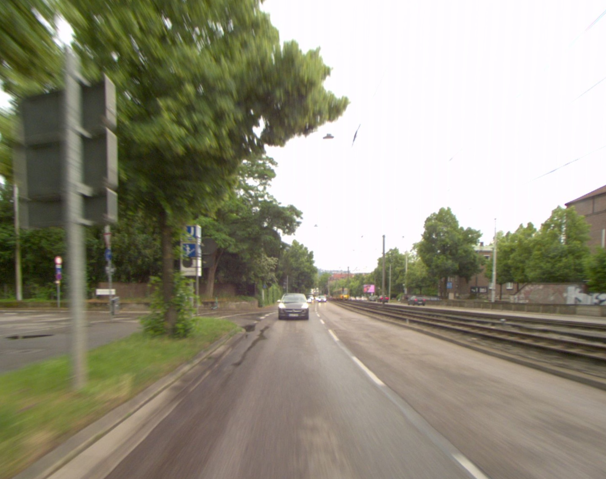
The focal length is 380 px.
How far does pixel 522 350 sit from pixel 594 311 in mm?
22196

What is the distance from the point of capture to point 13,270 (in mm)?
30855

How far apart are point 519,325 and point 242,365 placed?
1444 centimetres

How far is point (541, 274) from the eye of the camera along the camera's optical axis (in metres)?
45.3

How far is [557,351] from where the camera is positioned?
33.6 ft

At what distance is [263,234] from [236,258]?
7.21m

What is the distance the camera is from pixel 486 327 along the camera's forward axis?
665 inches

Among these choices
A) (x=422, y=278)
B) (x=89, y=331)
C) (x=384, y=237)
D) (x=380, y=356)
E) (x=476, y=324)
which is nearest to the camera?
(x=380, y=356)

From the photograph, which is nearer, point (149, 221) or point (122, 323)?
point (149, 221)

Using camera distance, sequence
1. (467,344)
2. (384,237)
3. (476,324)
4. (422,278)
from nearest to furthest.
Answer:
(467,344), (476,324), (384,237), (422,278)

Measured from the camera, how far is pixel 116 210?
9551mm

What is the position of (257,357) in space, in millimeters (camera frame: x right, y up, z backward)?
(-1261, -3157, -9891)

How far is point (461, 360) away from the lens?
929cm

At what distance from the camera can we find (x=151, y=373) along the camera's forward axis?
6.52 m

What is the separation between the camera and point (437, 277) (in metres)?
76.2

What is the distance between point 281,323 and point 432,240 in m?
53.9

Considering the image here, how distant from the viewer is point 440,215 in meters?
66.6

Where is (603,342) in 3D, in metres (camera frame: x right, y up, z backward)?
(8.64, -3.00, -11.16)

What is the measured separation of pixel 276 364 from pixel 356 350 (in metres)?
3.16

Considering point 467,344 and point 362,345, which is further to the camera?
point 362,345

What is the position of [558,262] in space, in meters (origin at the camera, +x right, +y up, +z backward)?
(28.57, -2.84, -44.72)

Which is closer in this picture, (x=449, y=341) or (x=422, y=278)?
(x=449, y=341)

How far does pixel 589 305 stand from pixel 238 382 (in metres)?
31.9
